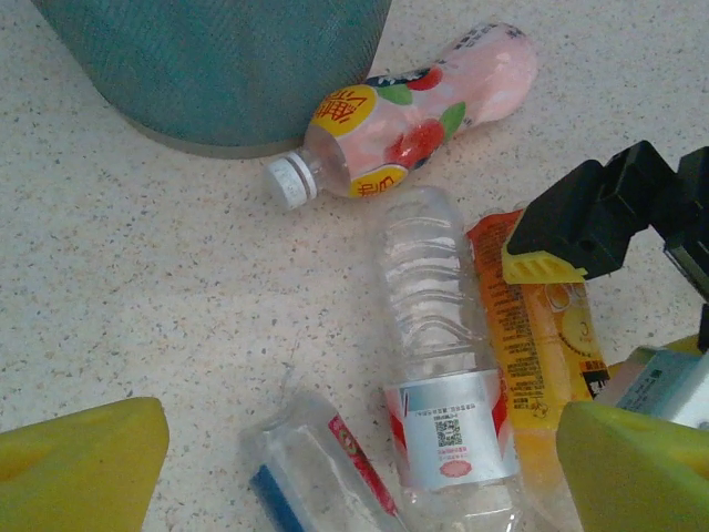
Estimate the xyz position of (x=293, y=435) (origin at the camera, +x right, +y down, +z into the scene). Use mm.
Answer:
(-29, 81, 205)

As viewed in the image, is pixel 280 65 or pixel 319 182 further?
pixel 319 182

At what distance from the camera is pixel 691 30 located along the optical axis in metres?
0.396

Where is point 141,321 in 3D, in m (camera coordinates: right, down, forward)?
(-0.130, 0.034, 0.261)

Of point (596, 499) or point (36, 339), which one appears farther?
point (36, 339)

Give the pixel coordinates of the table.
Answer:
(133, 277)

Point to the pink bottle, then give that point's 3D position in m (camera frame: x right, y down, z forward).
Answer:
[410, 122], at (0.033, -0.085, 0.255)

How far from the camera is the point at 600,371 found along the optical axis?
22.4 cm

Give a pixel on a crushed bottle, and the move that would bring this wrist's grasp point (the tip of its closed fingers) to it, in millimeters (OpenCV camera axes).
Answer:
[305, 471], offset (-24, 62, 107)

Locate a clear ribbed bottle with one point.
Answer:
(443,366)

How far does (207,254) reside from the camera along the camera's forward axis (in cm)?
27.8

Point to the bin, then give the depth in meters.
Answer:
(222, 67), 0.217 meters

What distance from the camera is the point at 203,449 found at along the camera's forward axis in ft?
0.799

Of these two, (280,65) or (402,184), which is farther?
(402,184)

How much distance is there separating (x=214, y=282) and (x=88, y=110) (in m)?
0.156

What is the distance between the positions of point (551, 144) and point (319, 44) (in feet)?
0.677

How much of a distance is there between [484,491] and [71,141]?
33.1 centimetres

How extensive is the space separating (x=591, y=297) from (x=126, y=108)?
336mm

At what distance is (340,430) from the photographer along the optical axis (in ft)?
0.708

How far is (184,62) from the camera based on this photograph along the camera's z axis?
214 millimetres

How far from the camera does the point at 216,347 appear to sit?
26.1 cm

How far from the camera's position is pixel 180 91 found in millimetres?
238
